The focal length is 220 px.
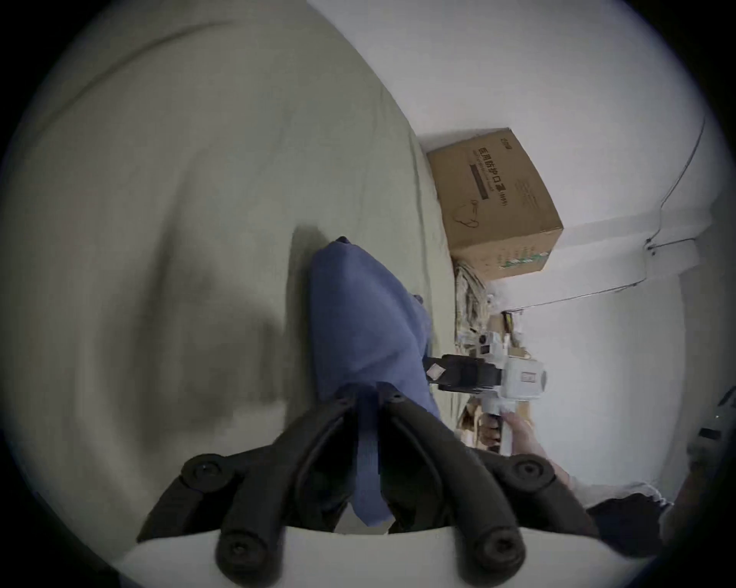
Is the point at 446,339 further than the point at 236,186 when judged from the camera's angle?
Yes

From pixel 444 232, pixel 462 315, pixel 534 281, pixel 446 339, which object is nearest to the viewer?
pixel 446 339

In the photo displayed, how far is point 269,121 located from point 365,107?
303 millimetres

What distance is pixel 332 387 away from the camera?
0.389 feet

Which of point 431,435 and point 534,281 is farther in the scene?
point 534,281

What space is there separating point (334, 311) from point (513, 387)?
28.1 cm

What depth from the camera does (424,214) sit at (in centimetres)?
51.1

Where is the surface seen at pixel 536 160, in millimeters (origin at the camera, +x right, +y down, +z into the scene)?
(1014, -814, 888)

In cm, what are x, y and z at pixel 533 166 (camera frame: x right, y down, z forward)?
(72.9, -56.8, 66.9)

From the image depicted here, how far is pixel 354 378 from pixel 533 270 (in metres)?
1.298

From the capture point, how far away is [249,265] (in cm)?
10.4

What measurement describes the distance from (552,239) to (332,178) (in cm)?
92.6

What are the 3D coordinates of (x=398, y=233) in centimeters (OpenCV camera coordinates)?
(4.5, -9.3, 31.6)

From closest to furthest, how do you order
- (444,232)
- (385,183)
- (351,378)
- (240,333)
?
(240,333) < (351,378) < (385,183) < (444,232)

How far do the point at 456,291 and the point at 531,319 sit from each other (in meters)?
2.786

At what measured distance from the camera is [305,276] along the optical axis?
0.464 feet

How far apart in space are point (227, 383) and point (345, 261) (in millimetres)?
96

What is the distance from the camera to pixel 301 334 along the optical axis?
13.0cm

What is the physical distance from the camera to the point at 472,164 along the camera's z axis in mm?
827

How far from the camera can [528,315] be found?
2.614 m

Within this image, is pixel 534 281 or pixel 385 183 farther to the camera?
pixel 534 281

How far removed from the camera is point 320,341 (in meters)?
0.128

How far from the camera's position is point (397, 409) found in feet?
0.256
